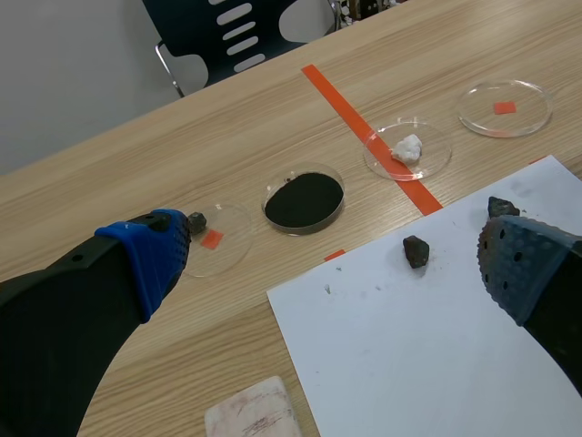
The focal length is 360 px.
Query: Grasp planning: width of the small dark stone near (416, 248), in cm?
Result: 2.0 cm.
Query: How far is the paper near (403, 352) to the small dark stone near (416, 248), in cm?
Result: 8.5 cm.
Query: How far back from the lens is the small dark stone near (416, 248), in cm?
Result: 29.7 cm.
